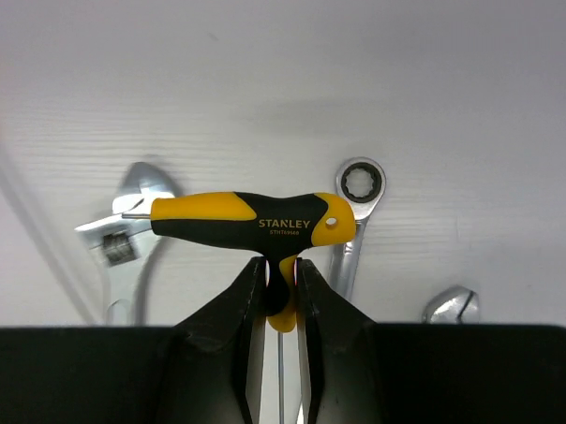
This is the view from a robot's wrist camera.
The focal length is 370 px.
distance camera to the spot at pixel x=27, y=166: 9.6 inches
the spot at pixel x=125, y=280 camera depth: 9.3 inches
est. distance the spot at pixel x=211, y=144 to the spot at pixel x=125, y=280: 4.1 inches
